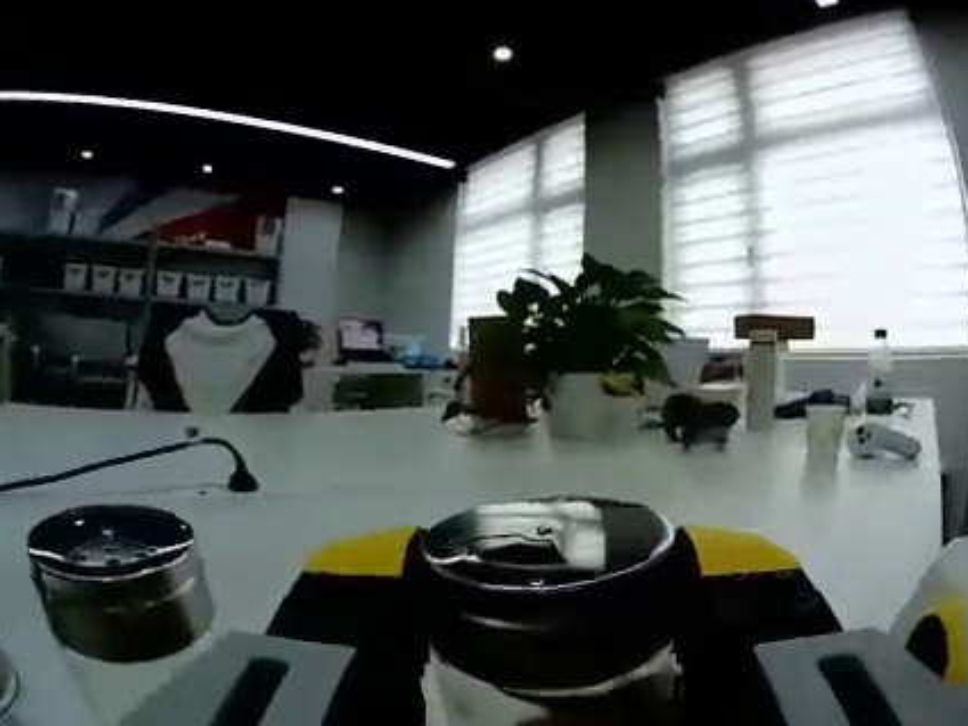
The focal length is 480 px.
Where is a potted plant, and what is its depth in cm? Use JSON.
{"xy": [593, 331], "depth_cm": 93.9}
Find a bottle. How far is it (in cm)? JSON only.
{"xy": [882, 360], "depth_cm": 85.9}
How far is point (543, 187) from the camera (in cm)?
369.1
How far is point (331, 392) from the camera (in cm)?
409.4
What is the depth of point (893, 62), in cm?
171.9
